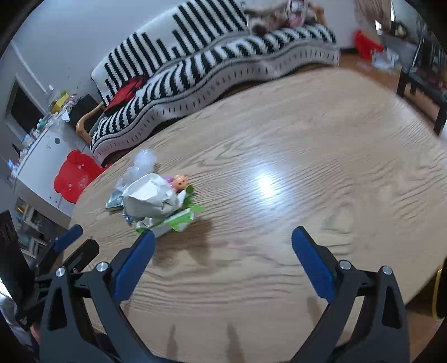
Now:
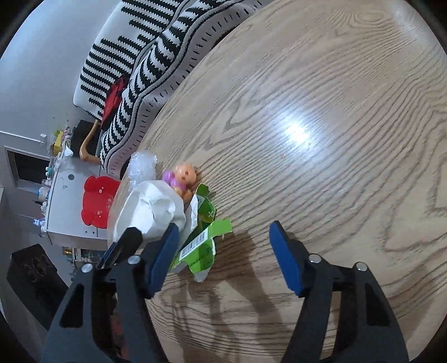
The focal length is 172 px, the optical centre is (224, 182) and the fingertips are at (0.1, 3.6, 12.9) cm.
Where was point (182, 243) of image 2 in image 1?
[169, 214]
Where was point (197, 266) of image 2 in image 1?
[180, 226]
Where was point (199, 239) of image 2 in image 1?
[182, 212]
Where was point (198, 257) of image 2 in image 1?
[180, 220]
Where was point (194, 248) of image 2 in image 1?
[178, 215]
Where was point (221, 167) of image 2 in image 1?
[206, 179]
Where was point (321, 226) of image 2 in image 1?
[254, 223]
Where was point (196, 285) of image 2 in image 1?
[160, 252]
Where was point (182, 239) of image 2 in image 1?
[169, 213]
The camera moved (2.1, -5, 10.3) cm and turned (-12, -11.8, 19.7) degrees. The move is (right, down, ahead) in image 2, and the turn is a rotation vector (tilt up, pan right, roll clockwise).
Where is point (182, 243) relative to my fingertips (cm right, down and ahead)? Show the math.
In image 1: (169, 214)
Lens distortion: small
Corrected for the turn = (169, 214) rotated by (12, 11.8, -19.7) degrees = (213, 187)
Disparity in y = 187 - 243 = -56 px
Pixels from centre = 187 - 182 = 5 px
Depth = (focal length * move down - pixels from centre * move ahead) / disparity = (172 * (-5) - 5 * 10.3) / (-56) = (-860 - 51.5) / (-56) = -911.5 / (-56) = 16.3 cm
Right of the camera: about -4.3 cm
Down from the camera: about 6.1 cm
Offset = (right, down, depth) - fingertips = (-4.3, 6.1, 16.3) - (0.1, 3.6, 12.9) = (-4.4, 2.5, 3.4) cm
Between the fingers? no
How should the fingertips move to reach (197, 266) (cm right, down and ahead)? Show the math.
In image 1: (180, 226)
Lens distortion: small
Corrected for the turn = (180, 226) rotated by (12, 11.8, -19.7) degrees = (227, 195)
Disparity in y = 195 - 266 = -71 px
Pixels from centre = 195 - 182 = 13 px
Depth = (focal length * move down - pixels from centre * move ahead) / disparity = (172 * (-5) - 13 * 10.3) / (-71) = (-860 - 133.9) / (-71) = -993.9 / (-71) = 14.0 cm
Right of the camera: about -2.4 cm
Down from the camera: about 7.5 cm
Offset = (right, down, depth) - fingertips = (-2.4, 7.5, 14.0) - (0.1, 3.6, 12.9) = (-2.5, 3.9, 1.1) cm
Between the fingers? no
